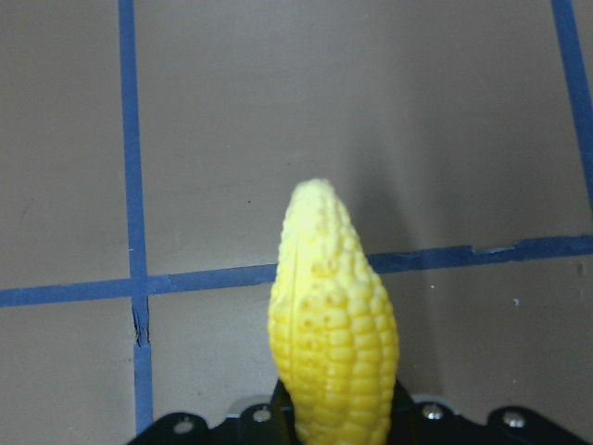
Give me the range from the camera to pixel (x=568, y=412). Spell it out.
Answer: One hundred ninety-five millimetres.
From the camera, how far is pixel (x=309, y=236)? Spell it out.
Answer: One hundred thirty-nine millimetres.
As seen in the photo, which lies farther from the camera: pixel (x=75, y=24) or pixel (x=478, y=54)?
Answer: Pixel (x=75, y=24).
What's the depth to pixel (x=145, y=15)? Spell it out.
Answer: Two hundred fifty-five millimetres.
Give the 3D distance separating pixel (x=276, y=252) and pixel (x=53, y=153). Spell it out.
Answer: One hundred forty-nine millimetres.
